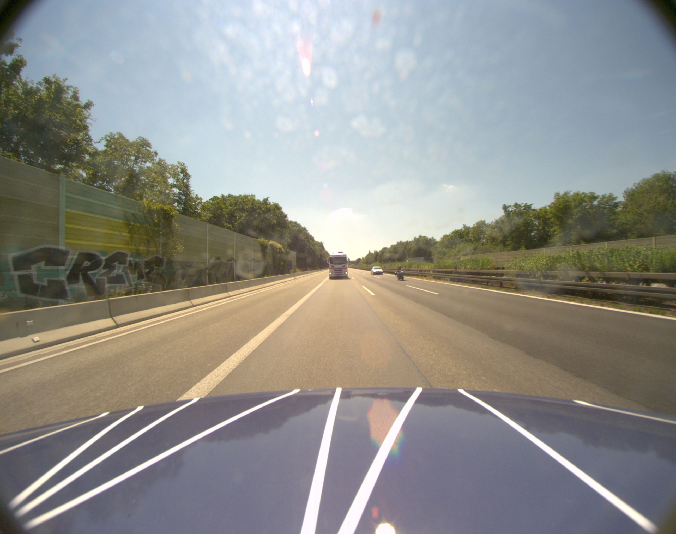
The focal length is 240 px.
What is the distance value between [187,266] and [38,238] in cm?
666

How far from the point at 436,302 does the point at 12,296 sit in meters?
13.8

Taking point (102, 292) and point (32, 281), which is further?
point (102, 292)

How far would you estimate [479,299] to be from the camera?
10875 mm

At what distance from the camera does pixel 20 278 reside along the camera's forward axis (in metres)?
6.50

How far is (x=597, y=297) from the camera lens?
9449mm

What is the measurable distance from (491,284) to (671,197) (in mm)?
35869

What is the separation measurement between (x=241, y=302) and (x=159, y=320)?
423cm

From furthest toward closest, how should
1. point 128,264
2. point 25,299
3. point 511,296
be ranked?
point 511,296
point 128,264
point 25,299

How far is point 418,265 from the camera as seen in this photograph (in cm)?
3046

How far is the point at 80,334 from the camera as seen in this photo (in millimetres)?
5915

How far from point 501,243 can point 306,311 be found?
202 ft

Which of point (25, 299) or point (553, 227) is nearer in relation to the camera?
point (25, 299)

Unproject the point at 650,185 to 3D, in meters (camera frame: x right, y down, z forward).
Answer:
(39.73, -10.68, 30.29)

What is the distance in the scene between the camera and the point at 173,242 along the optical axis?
12.2 m

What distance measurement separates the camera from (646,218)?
89.3 ft

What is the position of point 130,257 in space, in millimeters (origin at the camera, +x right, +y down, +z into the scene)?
(-8675, -500, 9878)

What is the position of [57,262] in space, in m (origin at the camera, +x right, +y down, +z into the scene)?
(-8.64, -0.21, 7.28)

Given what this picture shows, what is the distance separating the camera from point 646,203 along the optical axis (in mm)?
27440

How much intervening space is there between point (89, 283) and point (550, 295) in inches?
738

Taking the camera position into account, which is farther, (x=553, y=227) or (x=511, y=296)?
(x=553, y=227)

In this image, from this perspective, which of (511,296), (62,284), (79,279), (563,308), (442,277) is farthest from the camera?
(442,277)

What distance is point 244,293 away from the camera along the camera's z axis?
1583cm
